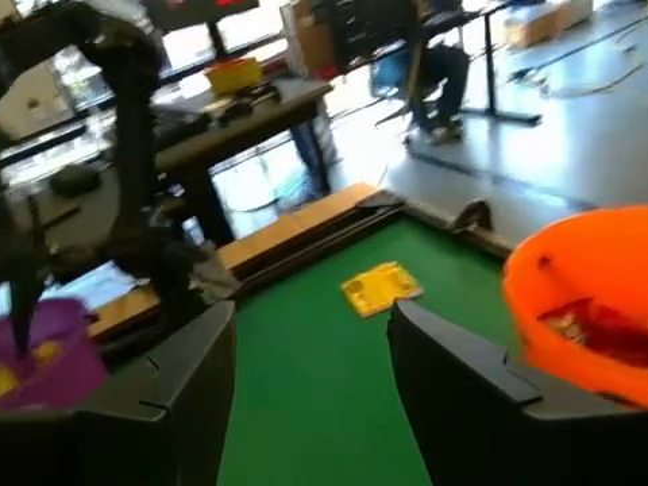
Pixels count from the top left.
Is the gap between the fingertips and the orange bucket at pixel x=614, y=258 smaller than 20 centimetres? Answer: No
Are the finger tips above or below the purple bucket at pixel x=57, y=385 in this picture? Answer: Above
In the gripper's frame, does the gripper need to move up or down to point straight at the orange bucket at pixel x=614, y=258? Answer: Down
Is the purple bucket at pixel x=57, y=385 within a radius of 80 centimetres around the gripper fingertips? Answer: Yes
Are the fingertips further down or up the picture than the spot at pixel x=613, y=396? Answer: Up
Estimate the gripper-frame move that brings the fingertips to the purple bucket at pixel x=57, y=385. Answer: 21.8 centimetres left, 21.6 centimetres down, 24.3 centimetres forward
